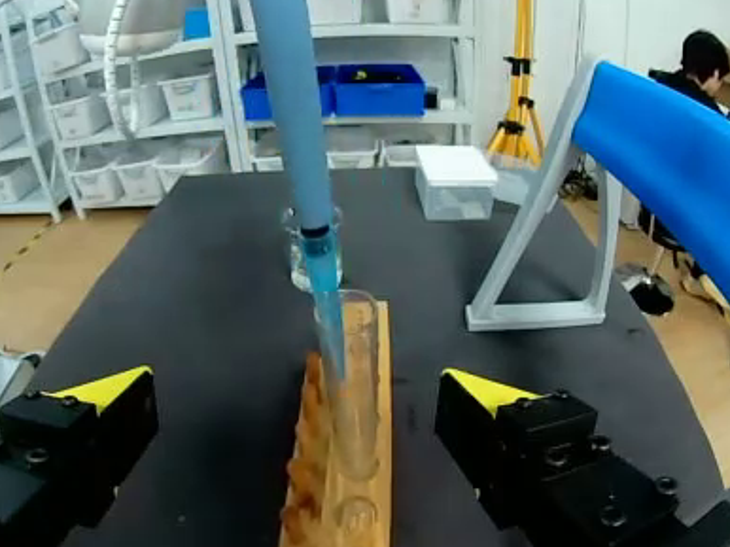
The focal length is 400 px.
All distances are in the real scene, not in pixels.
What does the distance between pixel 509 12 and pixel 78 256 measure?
2.784m

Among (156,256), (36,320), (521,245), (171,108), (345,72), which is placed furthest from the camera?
(345,72)

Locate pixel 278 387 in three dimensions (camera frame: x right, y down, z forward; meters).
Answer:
(-0.074, 0.103, 0.343)

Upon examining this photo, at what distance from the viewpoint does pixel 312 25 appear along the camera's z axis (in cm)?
151.8

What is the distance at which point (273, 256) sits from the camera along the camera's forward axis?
1.639 ft

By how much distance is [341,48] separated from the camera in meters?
2.008

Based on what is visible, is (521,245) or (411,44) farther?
(411,44)

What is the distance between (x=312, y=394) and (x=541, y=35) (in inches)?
94.53

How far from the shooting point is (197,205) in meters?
0.614

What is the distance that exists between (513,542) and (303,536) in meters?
0.148

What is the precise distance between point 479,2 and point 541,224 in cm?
145.9

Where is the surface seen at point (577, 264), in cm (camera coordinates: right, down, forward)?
(28.6, -0.6, 48.0)

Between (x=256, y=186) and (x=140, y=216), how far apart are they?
1.803 metres

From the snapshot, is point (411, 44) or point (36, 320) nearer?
point (36, 320)

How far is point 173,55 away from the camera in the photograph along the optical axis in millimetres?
1900

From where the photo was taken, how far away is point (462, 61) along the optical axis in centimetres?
192.2

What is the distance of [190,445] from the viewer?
286mm

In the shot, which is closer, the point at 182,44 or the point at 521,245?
the point at 521,245

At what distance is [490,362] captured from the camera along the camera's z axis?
364mm

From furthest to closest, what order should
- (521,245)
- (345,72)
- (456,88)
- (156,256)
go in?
(456,88)
(345,72)
(156,256)
(521,245)

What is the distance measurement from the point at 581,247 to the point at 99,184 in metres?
2.343

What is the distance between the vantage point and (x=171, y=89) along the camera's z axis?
5.471 feet

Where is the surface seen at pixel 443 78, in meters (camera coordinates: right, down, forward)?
(0.494, -1.114, 2.111)
